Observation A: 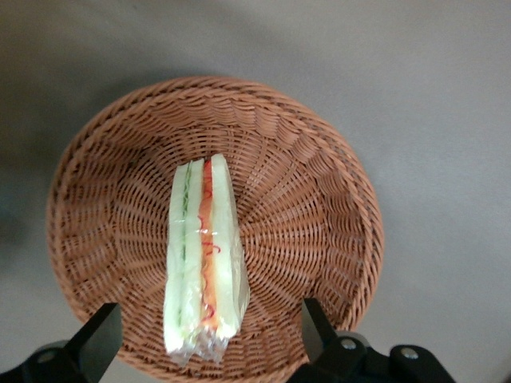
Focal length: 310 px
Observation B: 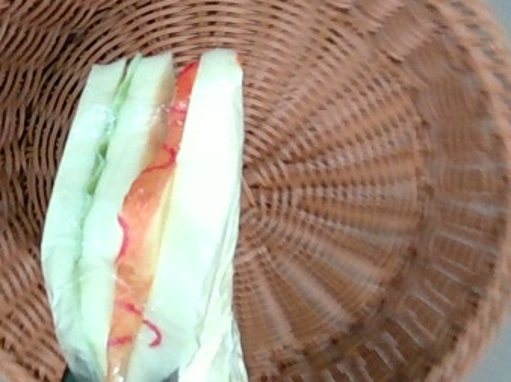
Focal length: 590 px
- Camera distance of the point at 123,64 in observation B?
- About 7.0in from the camera.
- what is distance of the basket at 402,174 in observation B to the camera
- Close to 12.2in.
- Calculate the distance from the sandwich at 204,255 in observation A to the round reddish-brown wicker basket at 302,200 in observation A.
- It comes to 4.5in.
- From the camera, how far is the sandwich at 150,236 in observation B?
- It's roughly 5.7in from the lens.
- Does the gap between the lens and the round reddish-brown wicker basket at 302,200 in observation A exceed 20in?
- No
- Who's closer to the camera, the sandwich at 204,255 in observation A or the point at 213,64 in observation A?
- It's the sandwich at 204,255 in observation A.
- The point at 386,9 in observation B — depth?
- That's 10.6in.
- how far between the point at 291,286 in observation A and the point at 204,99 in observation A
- Somewhere around 7.9in.
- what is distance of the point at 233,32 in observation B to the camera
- Close to 11.4in.
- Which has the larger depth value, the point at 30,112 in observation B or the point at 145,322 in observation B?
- That's the point at 30,112 in observation B.
